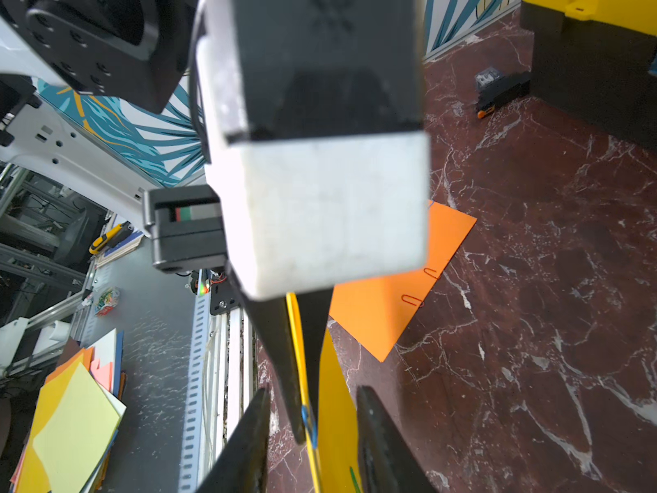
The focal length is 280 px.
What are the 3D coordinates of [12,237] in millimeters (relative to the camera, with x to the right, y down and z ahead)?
(-2080, -54, 1684)

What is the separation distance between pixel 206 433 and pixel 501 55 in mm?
723

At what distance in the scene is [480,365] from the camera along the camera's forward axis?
0.308 metres

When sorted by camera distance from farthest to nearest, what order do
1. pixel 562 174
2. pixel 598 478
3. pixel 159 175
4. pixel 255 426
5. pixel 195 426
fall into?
pixel 159 175, pixel 195 426, pixel 562 174, pixel 598 478, pixel 255 426

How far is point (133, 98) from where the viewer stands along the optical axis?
5.52 inches

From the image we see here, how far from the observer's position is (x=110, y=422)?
0.448 metres

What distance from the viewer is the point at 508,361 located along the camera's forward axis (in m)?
0.300

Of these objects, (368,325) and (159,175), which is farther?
(159,175)

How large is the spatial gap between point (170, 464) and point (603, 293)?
58.7 centimetres

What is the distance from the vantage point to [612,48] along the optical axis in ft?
0.899

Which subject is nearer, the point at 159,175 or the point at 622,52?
the point at 622,52

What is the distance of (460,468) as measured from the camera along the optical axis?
0.280 meters

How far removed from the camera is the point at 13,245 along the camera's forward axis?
1.699 meters

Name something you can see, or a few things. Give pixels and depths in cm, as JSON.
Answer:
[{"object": "blue paperclip", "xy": [308, 419], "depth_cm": 11.7}]

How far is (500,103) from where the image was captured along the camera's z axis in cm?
42.1

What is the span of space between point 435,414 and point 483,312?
11.7 centimetres

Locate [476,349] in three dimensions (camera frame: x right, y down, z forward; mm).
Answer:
(160, 105, 315)
